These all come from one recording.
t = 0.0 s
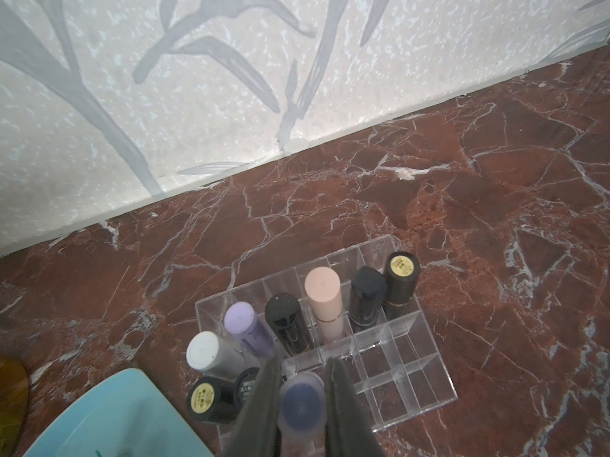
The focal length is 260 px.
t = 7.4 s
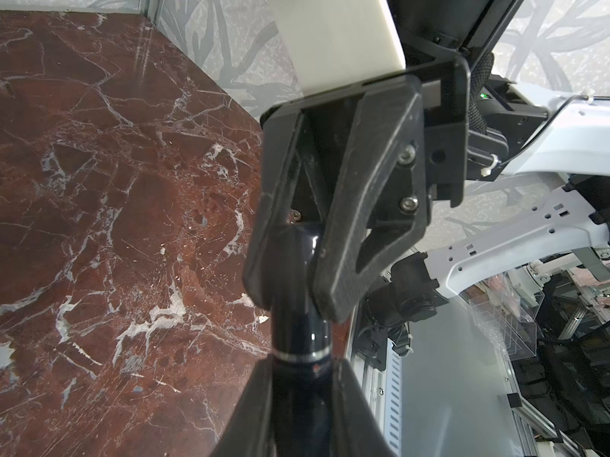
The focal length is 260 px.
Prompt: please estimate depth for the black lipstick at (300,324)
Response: 78 mm

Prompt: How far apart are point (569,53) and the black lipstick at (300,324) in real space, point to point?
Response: 704 mm

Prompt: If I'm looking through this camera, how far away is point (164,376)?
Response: 267 mm

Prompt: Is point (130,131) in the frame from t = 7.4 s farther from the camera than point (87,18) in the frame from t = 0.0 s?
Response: Yep

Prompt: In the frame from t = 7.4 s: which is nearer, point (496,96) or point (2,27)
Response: Point (496,96)

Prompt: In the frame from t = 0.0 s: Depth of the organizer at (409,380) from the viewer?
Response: 195 mm

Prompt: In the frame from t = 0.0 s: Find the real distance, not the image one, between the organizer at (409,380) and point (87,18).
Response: 415 mm

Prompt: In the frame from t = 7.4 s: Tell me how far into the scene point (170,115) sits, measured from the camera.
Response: 466 mm

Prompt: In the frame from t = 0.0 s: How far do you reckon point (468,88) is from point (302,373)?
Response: 485 mm

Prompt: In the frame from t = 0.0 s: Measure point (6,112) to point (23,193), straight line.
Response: 106 mm

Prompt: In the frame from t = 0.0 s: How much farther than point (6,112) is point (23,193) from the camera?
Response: 60 mm

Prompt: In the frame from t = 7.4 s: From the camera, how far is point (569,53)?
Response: 471 mm

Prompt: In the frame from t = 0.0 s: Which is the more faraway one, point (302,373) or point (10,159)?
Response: Point (10,159)

